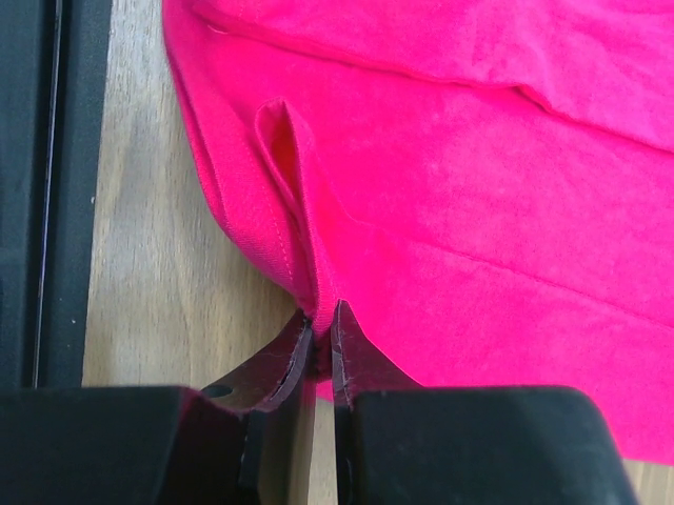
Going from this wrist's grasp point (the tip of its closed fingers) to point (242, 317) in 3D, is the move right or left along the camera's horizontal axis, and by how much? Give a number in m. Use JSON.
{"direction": "left", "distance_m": 0.038}

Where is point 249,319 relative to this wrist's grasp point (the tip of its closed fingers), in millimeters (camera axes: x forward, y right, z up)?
(39, -36, -10)

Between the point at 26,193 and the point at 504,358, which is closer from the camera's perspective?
the point at 26,193

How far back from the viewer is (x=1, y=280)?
6.40 inches

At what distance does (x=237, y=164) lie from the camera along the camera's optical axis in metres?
0.15

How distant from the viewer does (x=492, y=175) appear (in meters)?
0.21

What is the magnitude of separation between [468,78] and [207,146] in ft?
0.42

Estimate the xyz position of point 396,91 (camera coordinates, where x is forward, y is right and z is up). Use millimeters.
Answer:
(194, 27, 77)

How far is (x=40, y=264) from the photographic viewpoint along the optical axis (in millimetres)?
167

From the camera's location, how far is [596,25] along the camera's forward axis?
21.9 cm

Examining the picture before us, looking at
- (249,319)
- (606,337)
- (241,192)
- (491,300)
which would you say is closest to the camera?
(241,192)

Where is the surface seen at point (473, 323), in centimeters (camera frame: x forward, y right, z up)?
(21.2, 6.9, -3.5)

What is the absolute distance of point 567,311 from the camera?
230mm

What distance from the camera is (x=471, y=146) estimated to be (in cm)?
20.8

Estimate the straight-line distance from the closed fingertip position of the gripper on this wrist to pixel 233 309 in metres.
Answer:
0.06

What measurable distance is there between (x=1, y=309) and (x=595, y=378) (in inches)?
11.77

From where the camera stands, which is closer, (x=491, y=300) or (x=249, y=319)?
(x=249, y=319)

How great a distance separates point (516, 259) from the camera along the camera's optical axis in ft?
0.72

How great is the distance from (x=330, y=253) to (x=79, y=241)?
0.10 metres

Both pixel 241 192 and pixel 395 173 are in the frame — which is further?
pixel 395 173

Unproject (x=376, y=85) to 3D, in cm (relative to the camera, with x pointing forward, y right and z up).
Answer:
(19.2, 1.7, 7.9)

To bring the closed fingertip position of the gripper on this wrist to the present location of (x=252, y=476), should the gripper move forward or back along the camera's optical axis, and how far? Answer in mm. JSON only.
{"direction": "back", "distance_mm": 98}

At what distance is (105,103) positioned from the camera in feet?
0.54

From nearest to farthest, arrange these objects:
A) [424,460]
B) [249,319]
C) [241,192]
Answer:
[424,460], [241,192], [249,319]

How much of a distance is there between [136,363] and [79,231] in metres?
0.06

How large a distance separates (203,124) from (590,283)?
0.22 m

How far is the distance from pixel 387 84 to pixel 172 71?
93mm
